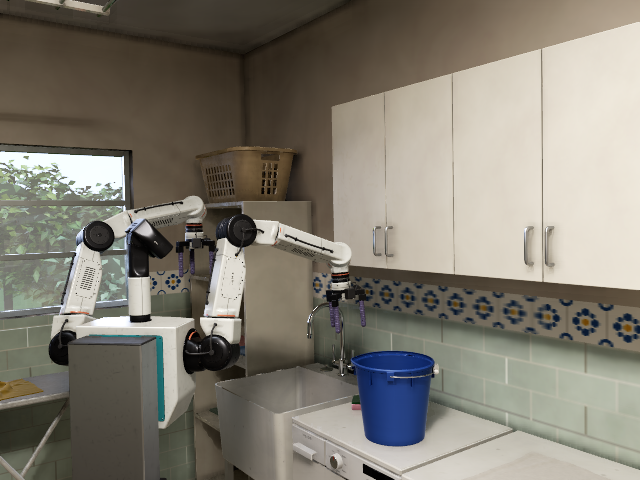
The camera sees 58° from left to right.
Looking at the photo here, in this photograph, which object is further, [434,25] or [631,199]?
[434,25]

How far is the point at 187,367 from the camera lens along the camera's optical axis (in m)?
1.728

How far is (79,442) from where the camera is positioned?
1.583 meters

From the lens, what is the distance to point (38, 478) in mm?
2915

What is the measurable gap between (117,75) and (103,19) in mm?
305

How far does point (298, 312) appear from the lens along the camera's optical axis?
117.73 inches

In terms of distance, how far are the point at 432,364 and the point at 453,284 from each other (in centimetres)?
43.0

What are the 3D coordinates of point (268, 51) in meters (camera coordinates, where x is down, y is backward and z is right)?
(-1.075, -3.316, -0.294)

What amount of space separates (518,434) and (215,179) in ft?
6.359

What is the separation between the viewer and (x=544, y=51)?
1570mm

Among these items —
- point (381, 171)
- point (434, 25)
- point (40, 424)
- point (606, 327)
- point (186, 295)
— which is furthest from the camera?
point (186, 295)

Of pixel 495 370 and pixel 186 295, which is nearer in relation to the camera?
pixel 495 370

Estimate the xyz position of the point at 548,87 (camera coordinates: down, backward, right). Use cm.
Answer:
(-41.0, -156.4, 61.5)

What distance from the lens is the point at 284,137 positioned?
10.544 feet

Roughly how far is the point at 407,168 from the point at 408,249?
280 millimetres

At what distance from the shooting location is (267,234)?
72.71 inches

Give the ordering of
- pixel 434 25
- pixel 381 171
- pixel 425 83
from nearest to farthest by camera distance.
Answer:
pixel 425 83, pixel 381 171, pixel 434 25

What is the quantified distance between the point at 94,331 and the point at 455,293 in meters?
1.317

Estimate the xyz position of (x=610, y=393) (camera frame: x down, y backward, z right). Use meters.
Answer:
(0.471, -1.782, 0.891)

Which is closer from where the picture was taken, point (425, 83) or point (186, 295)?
point (425, 83)

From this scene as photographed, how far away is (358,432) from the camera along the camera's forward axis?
6.747 ft

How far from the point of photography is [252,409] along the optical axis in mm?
2382

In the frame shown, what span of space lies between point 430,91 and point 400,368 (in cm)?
98.8
